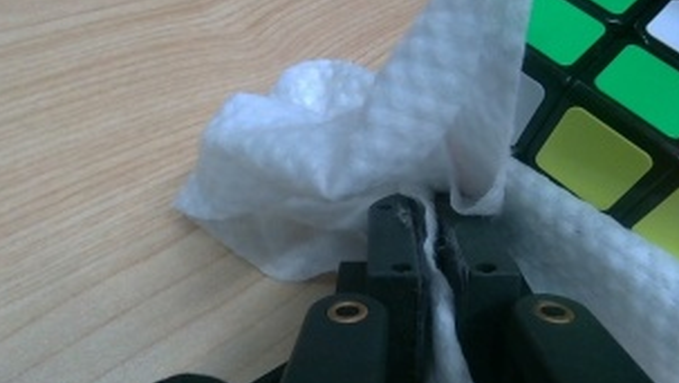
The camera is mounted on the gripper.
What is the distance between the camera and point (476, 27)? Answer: 6.1 cm
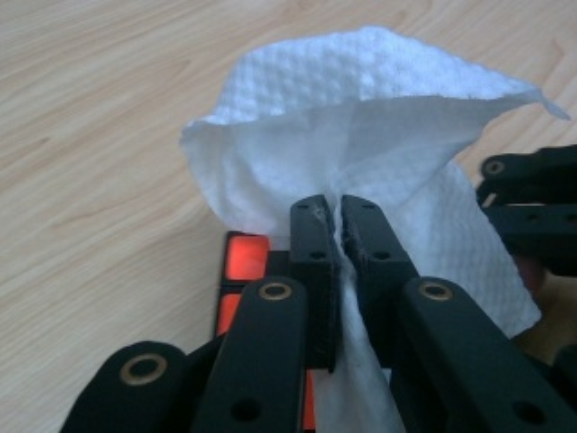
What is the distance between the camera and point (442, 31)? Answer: 27.6 cm
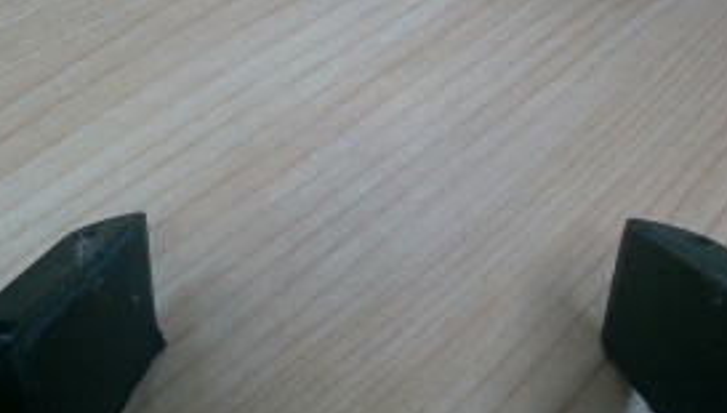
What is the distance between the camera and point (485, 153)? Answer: 12.1 cm
